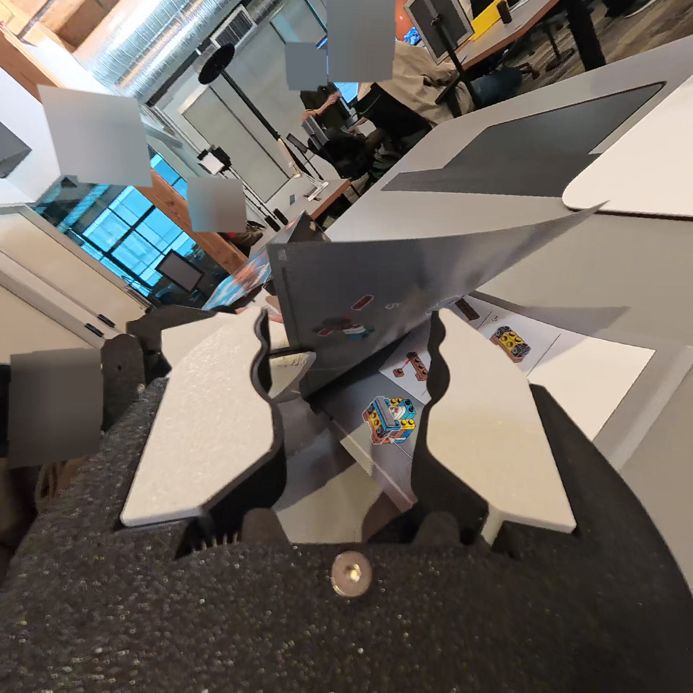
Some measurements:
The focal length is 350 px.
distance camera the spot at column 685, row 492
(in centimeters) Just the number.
11
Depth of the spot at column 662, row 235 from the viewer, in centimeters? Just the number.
18
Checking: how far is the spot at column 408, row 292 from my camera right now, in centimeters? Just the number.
15
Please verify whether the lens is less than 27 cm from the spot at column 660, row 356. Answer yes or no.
Yes.
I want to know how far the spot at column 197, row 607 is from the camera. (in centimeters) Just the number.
5
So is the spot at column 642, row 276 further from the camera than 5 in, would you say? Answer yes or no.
Yes.
